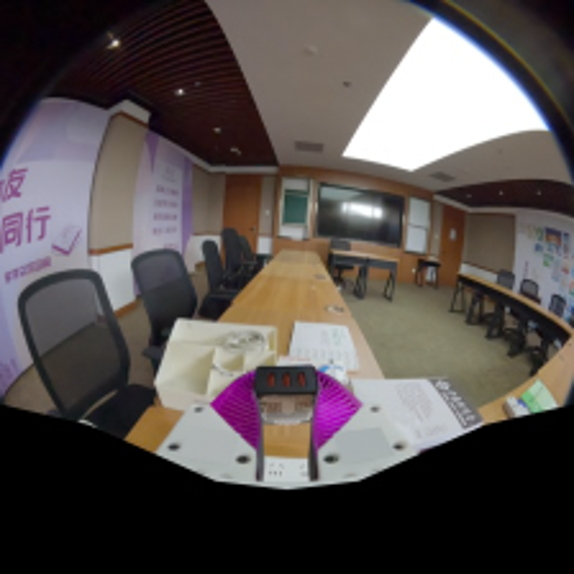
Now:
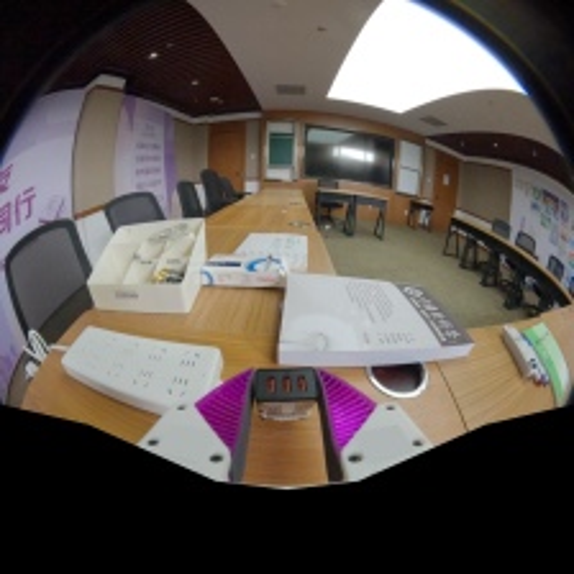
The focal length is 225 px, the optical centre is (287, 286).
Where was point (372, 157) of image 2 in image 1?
[380, 213]
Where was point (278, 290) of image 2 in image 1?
hidden
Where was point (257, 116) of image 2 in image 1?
[274, 171]
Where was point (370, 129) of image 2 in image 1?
[381, 188]
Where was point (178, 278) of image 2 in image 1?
hidden
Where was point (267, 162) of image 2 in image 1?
[281, 219]
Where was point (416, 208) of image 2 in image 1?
[424, 266]
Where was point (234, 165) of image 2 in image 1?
[249, 220]
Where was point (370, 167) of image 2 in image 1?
[378, 224]
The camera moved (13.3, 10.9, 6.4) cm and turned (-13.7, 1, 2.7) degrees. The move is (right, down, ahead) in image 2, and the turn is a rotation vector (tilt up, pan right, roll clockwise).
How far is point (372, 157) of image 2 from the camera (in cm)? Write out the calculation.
Match in image 1: (380, 213)
Lens distortion: too large to triangulate
Depth ≈ 453.4 cm
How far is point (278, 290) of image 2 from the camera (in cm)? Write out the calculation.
Match in image 1: hidden, so can't triangulate
Depth ≈ 40.8 cm
